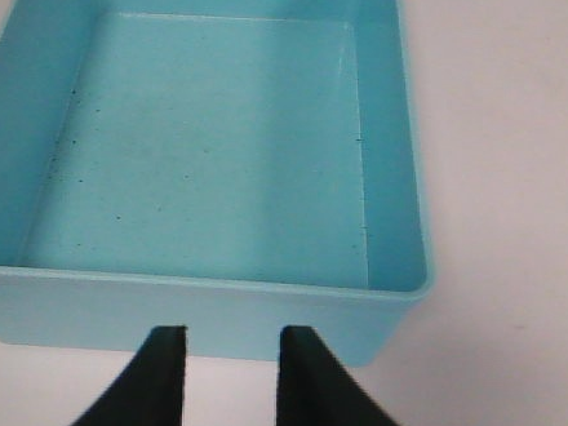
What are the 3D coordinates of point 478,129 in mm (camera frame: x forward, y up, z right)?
(480, 61, 141)

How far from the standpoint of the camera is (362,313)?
290mm

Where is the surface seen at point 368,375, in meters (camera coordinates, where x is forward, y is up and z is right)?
(0.364, -0.091, 0.047)

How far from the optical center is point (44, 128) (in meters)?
0.42

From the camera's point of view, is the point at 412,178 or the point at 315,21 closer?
the point at 412,178

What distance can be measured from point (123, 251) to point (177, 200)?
51 millimetres

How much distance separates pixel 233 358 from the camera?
359 millimetres

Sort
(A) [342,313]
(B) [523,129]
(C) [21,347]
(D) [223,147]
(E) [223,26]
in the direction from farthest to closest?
(E) [223,26], (B) [523,129], (D) [223,147], (C) [21,347], (A) [342,313]

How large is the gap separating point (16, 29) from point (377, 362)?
293mm

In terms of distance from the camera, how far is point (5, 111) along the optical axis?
368 millimetres

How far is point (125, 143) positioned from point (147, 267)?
10.6cm

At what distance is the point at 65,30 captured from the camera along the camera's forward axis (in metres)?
0.46

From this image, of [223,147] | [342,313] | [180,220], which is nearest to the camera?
[342,313]

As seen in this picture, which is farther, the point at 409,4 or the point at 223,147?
the point at 409,4

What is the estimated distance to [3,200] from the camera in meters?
0.37

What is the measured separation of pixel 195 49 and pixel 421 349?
11.38 inches

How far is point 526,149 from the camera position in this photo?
471 mm

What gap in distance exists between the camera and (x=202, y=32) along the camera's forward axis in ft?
1.70

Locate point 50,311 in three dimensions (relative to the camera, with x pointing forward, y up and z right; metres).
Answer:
(0.310, -0.049, -0.116)

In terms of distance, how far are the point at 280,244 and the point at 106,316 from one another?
0.13m

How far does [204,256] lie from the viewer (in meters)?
0.39

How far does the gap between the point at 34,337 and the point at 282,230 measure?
0.16 meters

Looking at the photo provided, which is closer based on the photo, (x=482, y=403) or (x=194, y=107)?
(x=482, y=403)
